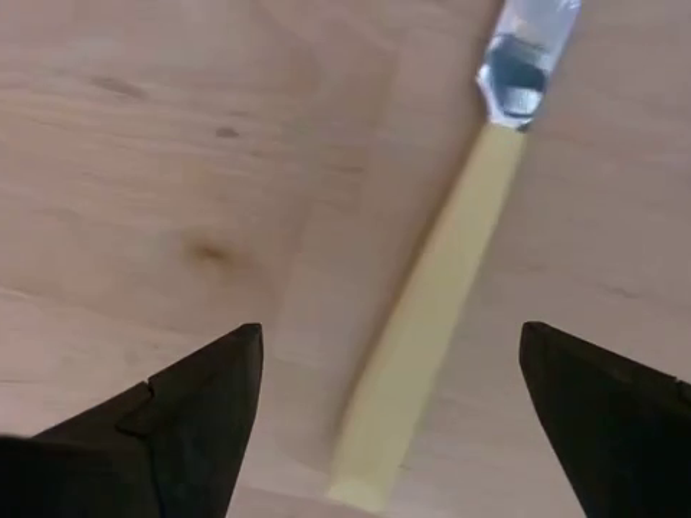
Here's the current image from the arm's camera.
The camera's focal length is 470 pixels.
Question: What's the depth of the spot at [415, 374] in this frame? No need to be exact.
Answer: Around 141 millimeters

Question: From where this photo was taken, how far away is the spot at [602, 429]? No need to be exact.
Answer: Around 77 millimeters

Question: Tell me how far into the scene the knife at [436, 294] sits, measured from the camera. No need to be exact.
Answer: Around 133 millimeters

